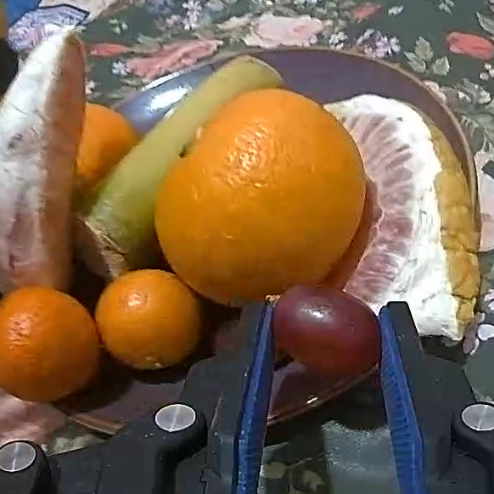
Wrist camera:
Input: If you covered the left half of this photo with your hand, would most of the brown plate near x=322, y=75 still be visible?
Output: yes
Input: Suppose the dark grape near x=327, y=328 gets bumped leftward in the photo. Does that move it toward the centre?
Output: yes
